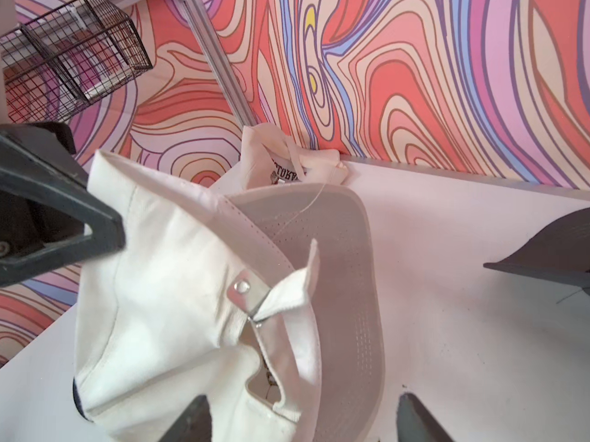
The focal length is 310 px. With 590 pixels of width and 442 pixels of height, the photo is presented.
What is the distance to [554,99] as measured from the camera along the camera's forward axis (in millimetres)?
359

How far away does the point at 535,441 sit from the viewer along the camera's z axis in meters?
0.23

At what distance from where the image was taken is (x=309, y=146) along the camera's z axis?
2.468 ft

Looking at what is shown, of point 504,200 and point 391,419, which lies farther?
point 504,200

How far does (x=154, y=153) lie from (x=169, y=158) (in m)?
0.04

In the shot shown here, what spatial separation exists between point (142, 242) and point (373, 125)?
0.52 meters

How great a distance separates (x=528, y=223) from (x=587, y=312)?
12.1 centimetres

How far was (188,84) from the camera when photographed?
0.75m

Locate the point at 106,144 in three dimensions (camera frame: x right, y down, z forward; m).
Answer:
(-0.397, -0.149, 0.673)

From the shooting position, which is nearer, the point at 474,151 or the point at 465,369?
the point at 465,369

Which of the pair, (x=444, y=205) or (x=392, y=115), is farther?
(x=392, y=115)

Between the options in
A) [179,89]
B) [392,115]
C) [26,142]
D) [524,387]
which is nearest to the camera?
[26,142]

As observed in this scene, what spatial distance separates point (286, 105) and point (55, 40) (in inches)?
16.74

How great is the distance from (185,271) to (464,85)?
449 millimetres

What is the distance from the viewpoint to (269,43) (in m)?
0.64

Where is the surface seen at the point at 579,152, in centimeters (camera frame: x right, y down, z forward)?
(35.4, -7.8, 37.0)

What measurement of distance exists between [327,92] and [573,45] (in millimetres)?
377

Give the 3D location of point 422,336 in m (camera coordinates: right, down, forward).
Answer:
(0.138, 0.117, 0.320)

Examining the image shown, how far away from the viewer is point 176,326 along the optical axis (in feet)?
0.47

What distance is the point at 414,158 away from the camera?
1.820 feet

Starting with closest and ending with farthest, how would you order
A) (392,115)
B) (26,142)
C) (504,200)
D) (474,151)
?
(26,142) → (504,200) → (474,151) → (392,115)

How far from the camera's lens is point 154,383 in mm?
166

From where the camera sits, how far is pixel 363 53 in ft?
1.67
